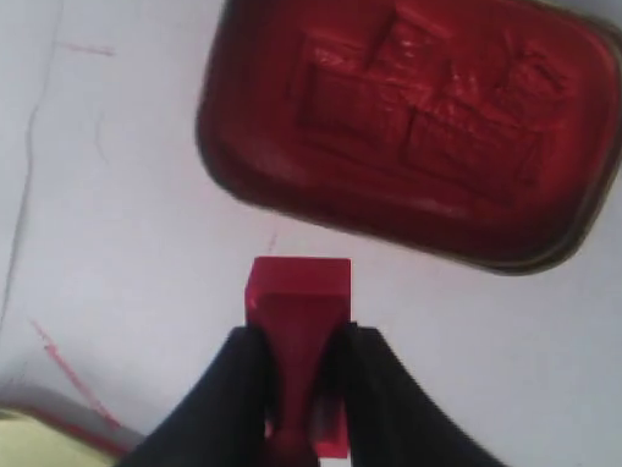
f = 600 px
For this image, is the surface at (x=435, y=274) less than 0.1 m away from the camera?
no
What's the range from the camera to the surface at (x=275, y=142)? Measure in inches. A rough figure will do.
I'd say 8 in.
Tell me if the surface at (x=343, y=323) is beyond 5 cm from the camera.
yes
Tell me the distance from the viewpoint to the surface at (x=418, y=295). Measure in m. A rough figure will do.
About 0.22 m.
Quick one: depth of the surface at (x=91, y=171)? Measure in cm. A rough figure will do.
It's roughly 20 cm from the lens.
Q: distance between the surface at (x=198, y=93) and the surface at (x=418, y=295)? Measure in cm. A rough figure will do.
About 11 cm apart.
